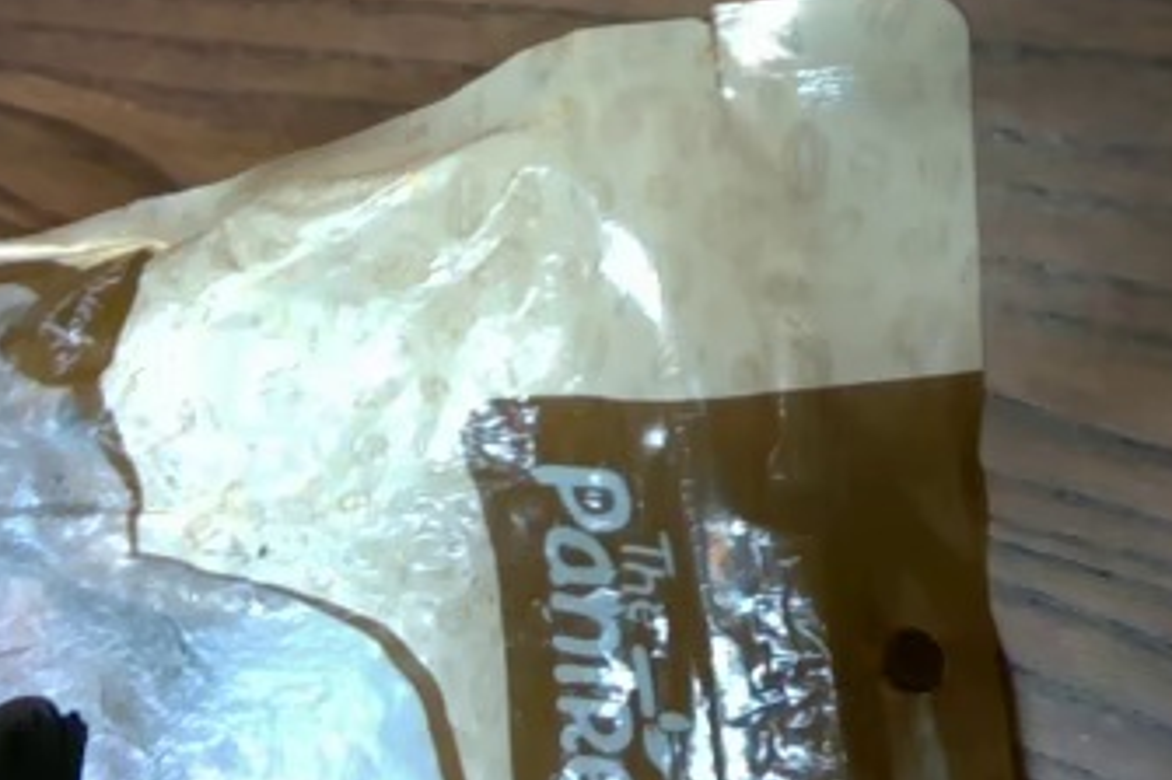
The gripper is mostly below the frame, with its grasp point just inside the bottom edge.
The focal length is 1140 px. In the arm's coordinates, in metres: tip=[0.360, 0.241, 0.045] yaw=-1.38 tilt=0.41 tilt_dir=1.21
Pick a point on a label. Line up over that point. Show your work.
Label: at (767, 778)
Going straight down, the gripper lands at: (802, 574)
Error right in the picture ≈ -0.003 m
Error up in the picture ≈ -0.026 m
Picture right, in the arm's axes = (cos(yaw), sin(yaw)) = (cos(-1.38), sin(-1.38)) = (0.190, -0.982)
Picture up, in the arm's axes = (-sin(yaw), cos(yaw)) = (0.982, 0.190)
Move = error right · picture right + error up · picture up = -0.003 · (0.190, -0.982) + (-0.026) · (0.982, 0.190) = (-0.026, -0.002) m
Goal = tip + move = (0.360, 0.241) + (-0.026, -0.002) = (0.334, 0.239) m
Distance to move = √((-0.026)² + (-0.002)²) = 0.026 m
Lined up before the move (within 0.02 m)? 0.026 ≥ 0.02, so no
